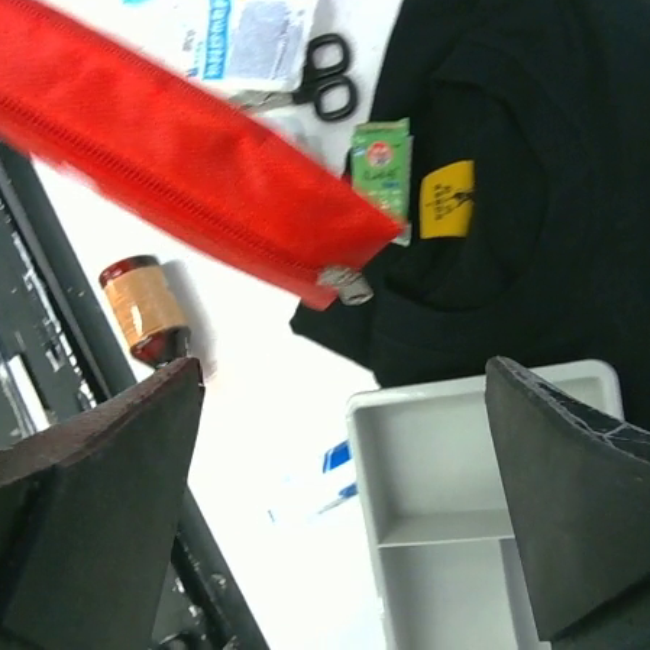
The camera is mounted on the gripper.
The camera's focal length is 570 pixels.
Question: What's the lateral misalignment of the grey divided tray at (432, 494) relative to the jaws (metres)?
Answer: right 0.052

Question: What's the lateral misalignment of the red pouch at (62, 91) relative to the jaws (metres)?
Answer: left 0.070

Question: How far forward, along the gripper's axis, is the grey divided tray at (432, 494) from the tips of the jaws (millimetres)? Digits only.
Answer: 47

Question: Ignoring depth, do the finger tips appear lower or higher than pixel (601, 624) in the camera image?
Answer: higher

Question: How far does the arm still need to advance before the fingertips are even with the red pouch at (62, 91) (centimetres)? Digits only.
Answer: 4.8

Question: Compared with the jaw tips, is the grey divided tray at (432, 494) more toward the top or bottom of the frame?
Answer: bottom

